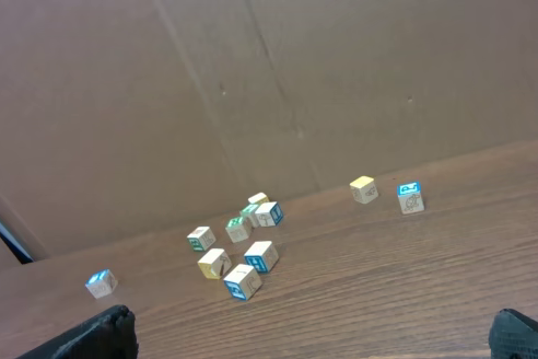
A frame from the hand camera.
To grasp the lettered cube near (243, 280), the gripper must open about 4.2 centimetres.
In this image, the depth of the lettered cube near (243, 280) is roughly 43.1 centimetres.
